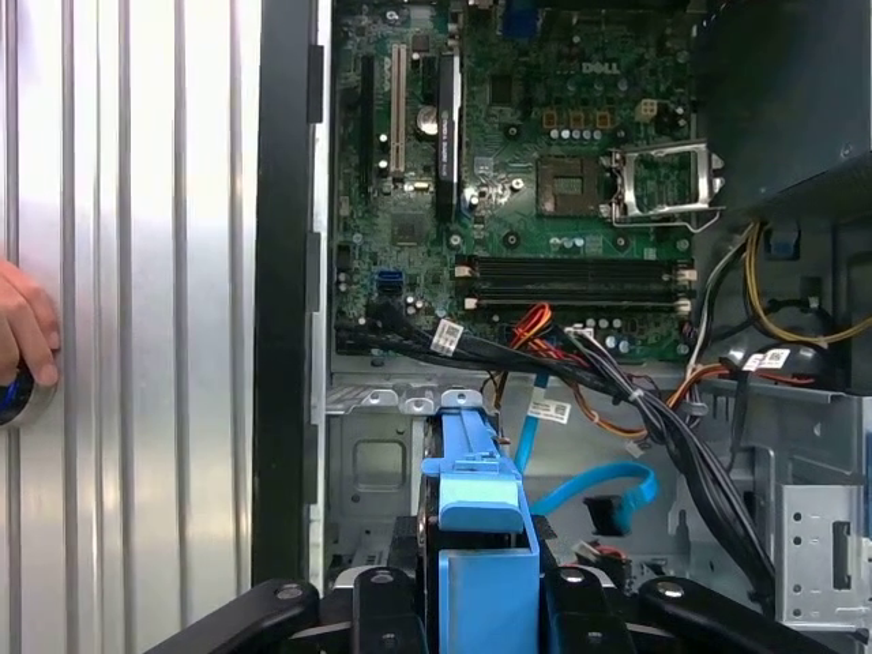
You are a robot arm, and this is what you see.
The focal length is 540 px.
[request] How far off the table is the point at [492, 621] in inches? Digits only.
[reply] 10.7
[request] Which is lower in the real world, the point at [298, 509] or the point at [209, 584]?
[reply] point at [209, 584]
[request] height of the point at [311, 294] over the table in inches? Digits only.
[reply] 6.6
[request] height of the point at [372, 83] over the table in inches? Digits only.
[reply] 0.8
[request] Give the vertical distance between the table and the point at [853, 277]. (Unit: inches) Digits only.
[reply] 0.7
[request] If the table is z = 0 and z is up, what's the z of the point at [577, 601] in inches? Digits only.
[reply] 11.0
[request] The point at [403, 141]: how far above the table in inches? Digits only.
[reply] 1.0
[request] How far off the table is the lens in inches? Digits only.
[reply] 15.0
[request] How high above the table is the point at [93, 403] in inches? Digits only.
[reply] 0.0
